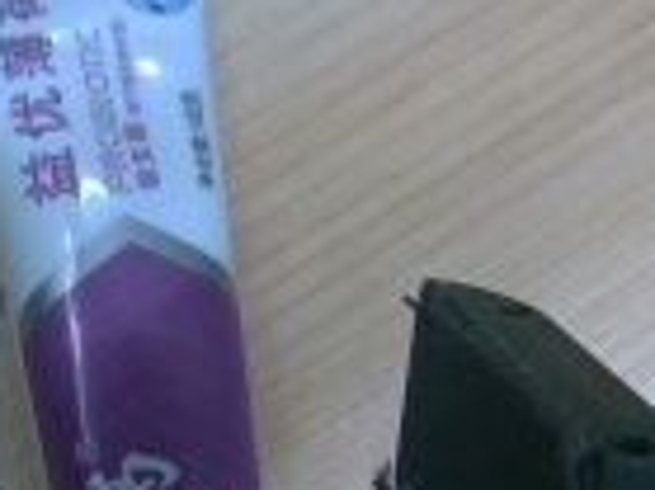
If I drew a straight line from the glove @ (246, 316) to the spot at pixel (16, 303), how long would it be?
This image doesn't seem to have a glove in it.

How far into the scene is the spot at pixel (252, 256), counting from the camera?
Depth: 17.1 cm.

depth from camera for the spot at pixel (351, 77)
I'd estimate 17.9 cm.

Tell me the distance from the viewpoint to the toothpaste tube @ (148, 449).
Looks like 13.9 cm.

